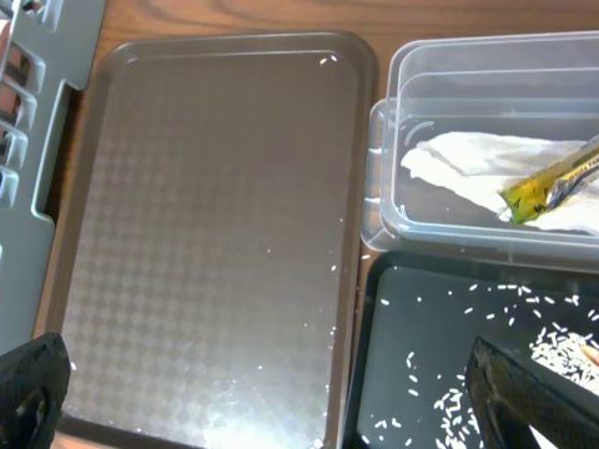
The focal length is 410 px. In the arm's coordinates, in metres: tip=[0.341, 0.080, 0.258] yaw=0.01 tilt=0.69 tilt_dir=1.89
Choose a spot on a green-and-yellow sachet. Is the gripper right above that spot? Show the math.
Green-and-yellow sachet: at (572, 168)
Going straight down, the gripper lands at: (340, 330)
Gap right in the image ≈ 0.170 m
Gap up in the image ≈ 0.114 m
Image right, in the arm's axes = (cos(yaw), sin(yaw)) = (cos(0.01), sin(0.01)) = (1.000, 0.010)
Image up, in the arm's axes = (-sin(yaw), cos(yaw)) = (-0.010, 1.000)
Move = gap right · image right + gap up · image up = 0.170 · (1.000, 0.010) + 0.114 · (-0.010, 1.000) = (0.169, 0.116) m
Goal = tip + move = (0.341, 0.080) + (0.169, 0.116) = (0.510, 0.196) m
Length of the move = √(0.169² + 0.116²) = 0.205 m
Lined up (within 0.02 m)? 0.205 ≥ 0.02, so no
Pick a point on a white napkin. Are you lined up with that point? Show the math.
White napkin: at (466, 168)
Going straight down, the gripper lands at: (340, 330)
Gap right in the image ≈ 0.106 m
Gap up in the image ≈ 0.128 m
Image right, in the arm's axes = (cos(yaw), sin(yaw)) = (cos(0.01), sin(0.01)) = (1.000, 0.010)
Image up, in the arm's axes = (-sin(yaw), cos(yaw)) = (-0.010, 1.000)
Move = gap right · image right + gap up · image up = 0.106 · (1.000, 0.010) + 0.128 · (-0.010, 1.000) = (0.105, 0.129) m
Goal = tip + move = (0.341, 0.080) + (0.105, 0.129) = (0.446, 0.209) m
Length of the move = √(0.105² + 0.129²) = 0.166 m
Lined up (within 0.02 m)? 0.166 ≥ 0.02, so no
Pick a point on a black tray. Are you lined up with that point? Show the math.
Black tray: at (414, 326)
Going straight down, the gripper lands at: (340, 330)
Gap right in the image ≈ 0.060 m
Gap up in the image ≈ 0.004 m
Image right, in the arm's axes = (cos(yaw), sin(yaw)) = (cos(0.01), sin(0.01)) = (1.000, 0.010)
Image up, in the arm's axes = (-sin(yaw), cos(yaw)) = (-0.010, 1.000)
Move = gap right · image right + gap up · image up = 0.060 · (1.000, 0.010) + 0.004 · (-0.010, 1.000) = (0.060, 0.005) m
Goal = tip + move = (0.341, 0.080) + (0.060, 0.005) = (0.401, 0.085) m
Length of the move = √(0.060² + 0.005²) = 0.060 m
Lined up (within 0.02 m)? 0.060 ≥ 0.02, so no
